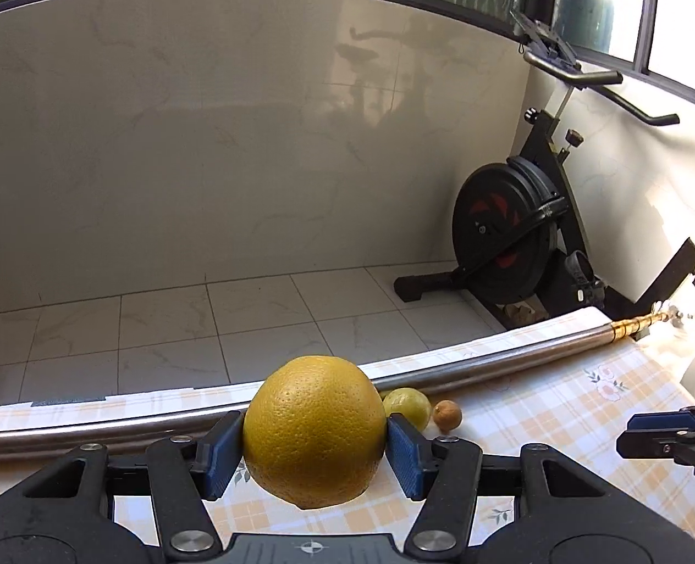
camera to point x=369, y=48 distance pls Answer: approx. 1.133 m
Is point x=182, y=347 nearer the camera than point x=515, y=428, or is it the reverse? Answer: point x=515, y=428
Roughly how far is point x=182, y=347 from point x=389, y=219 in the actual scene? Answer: approx. 0.856 m
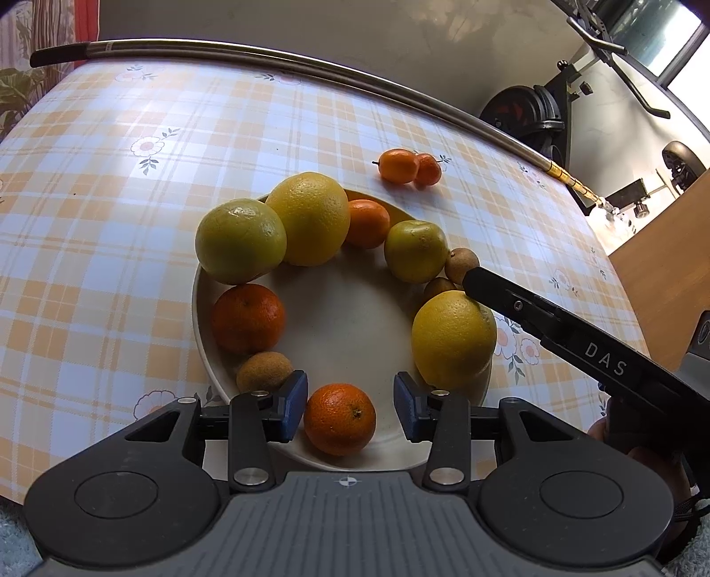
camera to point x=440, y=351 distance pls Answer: approx. 0.177 m
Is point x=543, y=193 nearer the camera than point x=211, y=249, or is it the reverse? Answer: point x=211, y=249
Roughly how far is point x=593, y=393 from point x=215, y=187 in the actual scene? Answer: approx. 0.421 m
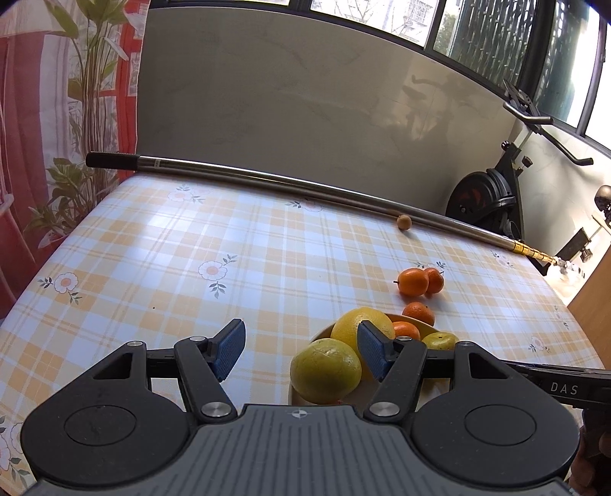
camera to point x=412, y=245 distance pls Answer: approx. 0.451 m
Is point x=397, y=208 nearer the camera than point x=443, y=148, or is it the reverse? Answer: point x=397, y=208
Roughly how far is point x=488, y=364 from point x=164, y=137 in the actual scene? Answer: approx. 1.629 m
